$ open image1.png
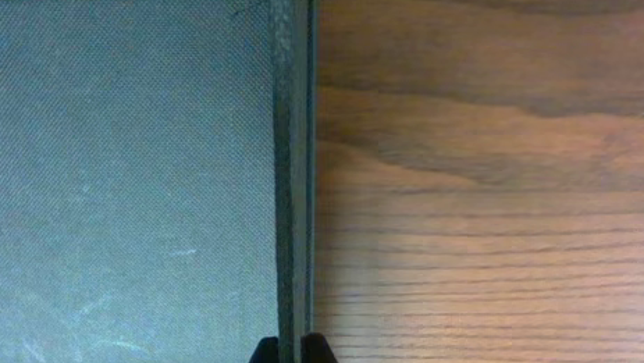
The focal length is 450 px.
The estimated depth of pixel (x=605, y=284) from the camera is 5.6 inches.
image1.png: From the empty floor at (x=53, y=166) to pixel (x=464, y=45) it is 4.9 inches.
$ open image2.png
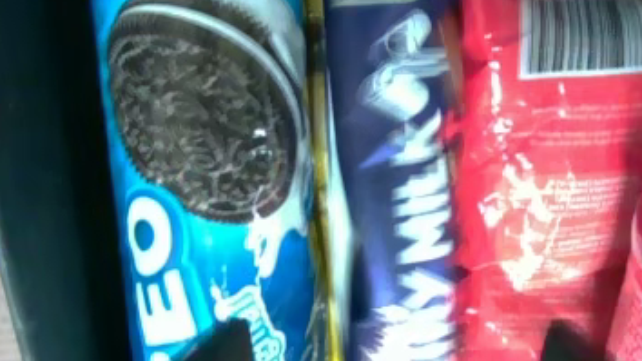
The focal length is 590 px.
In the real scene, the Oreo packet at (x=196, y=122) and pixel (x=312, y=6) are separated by 1.3 inches, point to point.
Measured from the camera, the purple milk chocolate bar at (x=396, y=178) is 5.1 inches away.
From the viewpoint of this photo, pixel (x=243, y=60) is 4.6 inches away.
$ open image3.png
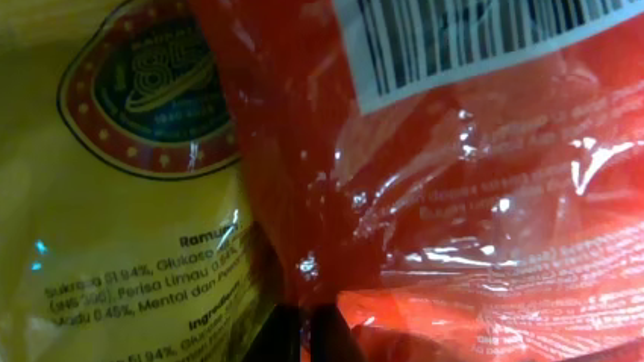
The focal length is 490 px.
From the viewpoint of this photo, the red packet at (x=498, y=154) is 3.3 inches away.
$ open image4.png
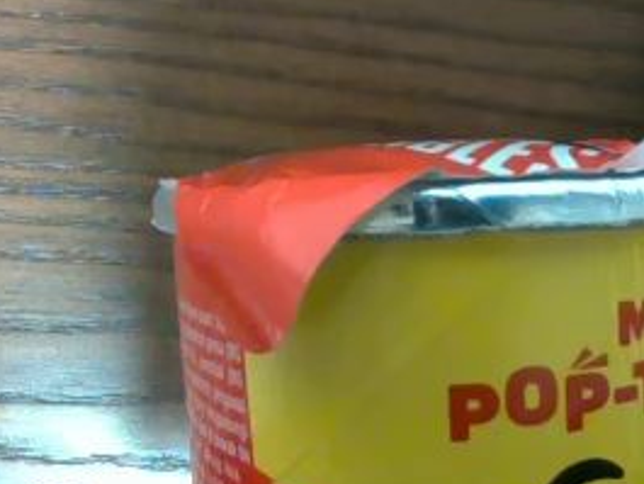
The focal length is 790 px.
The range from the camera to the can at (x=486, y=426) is 2.4 inches.
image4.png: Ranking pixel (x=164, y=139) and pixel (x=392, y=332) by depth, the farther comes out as pixel (x=164, y=139).
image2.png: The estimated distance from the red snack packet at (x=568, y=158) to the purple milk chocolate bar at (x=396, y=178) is 1.6 inches.
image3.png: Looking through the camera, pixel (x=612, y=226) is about 3.6 inches away.
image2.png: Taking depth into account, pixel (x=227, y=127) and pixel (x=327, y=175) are 1.1 inches apart.
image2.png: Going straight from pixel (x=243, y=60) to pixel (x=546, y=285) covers 3.8 inches.
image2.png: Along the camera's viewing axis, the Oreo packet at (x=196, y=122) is 4.7 inches out.
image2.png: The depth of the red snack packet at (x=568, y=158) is 5.2 inches.
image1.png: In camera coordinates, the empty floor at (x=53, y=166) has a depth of 5.2 inches.
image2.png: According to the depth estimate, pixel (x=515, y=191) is 5.4 inches from the camera.
